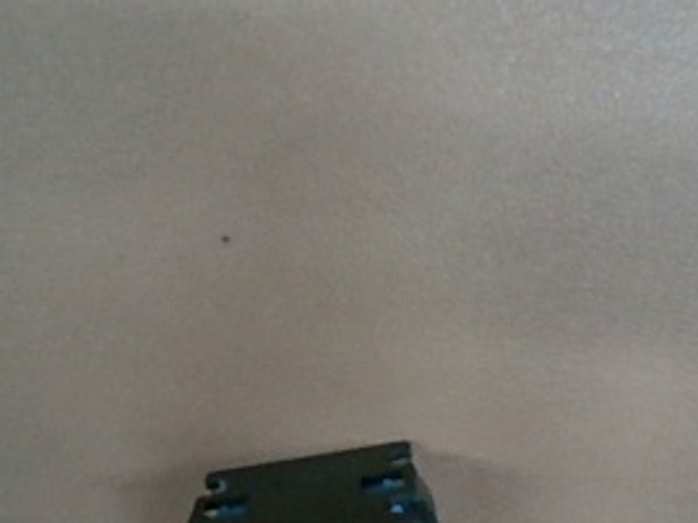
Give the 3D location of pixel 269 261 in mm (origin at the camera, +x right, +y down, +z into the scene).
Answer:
(-11, 0, 146)

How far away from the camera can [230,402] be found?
0.497ft

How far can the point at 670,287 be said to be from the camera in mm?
147

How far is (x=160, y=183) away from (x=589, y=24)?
6.3 cm

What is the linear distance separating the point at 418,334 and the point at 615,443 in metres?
0.036

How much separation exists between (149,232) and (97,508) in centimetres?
4.5

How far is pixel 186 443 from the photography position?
0.153 m

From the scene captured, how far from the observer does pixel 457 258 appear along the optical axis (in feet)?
0.479

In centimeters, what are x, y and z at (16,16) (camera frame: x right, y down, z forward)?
(-4.4, -3.2, 13.6)

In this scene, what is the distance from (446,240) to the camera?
14.5cm

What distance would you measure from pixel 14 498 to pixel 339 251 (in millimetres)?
63

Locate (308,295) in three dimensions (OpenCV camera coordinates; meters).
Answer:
(-0.006, 0.005, 0.147)

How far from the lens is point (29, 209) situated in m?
0.143

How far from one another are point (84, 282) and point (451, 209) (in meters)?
0.053

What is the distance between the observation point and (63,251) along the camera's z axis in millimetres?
145

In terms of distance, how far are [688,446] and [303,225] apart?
69 millimetres

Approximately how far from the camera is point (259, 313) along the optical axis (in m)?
0.148

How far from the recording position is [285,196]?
143 millimetres
